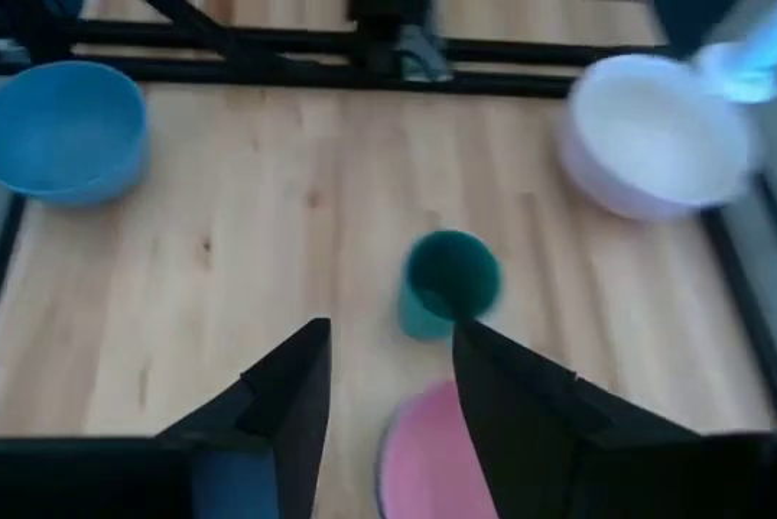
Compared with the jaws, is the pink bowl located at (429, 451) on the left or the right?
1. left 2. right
2
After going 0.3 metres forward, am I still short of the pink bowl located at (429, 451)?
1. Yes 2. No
2
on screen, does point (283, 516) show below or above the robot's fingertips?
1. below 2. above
1
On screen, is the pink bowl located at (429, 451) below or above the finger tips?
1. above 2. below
2
